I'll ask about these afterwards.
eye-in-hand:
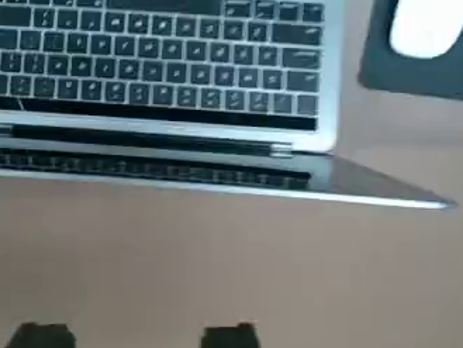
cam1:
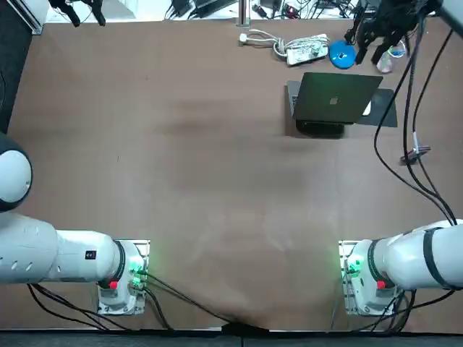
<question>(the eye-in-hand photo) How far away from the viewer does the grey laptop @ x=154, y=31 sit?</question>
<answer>about 44.1cm</answer>
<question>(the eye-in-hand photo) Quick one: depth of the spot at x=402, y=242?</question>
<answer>about 57.4cm</answer>
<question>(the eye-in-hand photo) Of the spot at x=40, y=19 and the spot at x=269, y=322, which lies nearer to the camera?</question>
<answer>the spot at x=40, y=19</answer>
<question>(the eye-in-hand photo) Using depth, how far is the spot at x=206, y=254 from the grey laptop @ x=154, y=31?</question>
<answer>about 24.0cm</answer>
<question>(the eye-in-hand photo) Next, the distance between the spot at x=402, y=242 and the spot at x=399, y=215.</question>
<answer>about 3.2cm</answer>
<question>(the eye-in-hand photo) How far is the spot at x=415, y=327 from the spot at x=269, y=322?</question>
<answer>about 15.6cm</answer>
